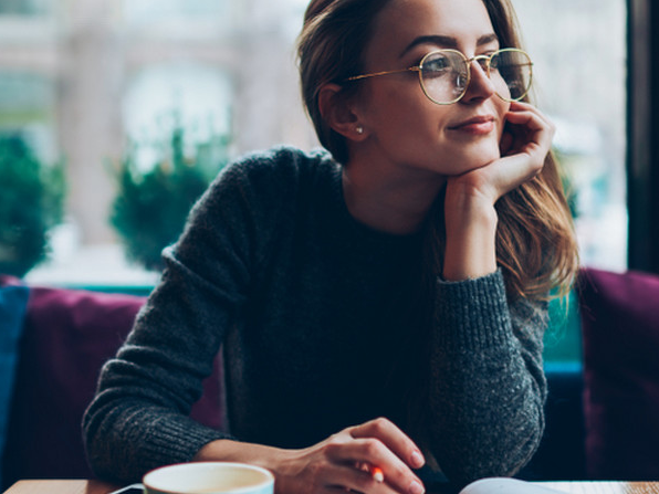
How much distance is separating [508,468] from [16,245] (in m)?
1.75

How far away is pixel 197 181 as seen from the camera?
2.45 metres

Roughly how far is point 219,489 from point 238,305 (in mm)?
600

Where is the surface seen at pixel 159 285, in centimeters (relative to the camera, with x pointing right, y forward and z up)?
(-26, 122, -6)

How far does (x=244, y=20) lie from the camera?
3.09 m

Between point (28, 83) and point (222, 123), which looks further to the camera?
point (28, 83)

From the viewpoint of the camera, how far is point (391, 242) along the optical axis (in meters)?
1.33

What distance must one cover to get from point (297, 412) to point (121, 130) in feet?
6.49

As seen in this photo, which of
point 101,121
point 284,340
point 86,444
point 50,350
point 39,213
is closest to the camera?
point 86,444

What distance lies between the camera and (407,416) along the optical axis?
1.23 metres

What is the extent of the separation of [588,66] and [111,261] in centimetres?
162

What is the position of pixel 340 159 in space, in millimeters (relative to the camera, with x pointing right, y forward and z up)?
(16, 1399, 146)

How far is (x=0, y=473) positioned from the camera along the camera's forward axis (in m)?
1.55

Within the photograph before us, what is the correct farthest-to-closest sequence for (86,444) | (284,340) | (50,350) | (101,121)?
(101,121) → (50,350) → (284,340) → (86,444)

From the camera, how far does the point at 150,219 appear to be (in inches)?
94.8

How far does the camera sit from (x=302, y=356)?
1283 mm

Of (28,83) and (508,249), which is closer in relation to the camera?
(508,249)

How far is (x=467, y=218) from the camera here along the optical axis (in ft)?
3.82

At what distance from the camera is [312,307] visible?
4.27 ft

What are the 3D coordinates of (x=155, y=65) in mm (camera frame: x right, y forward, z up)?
(-670, 3161, 693)

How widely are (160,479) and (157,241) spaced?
5.81ft

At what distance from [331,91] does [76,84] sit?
6.85 ft

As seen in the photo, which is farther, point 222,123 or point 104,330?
point 222,123
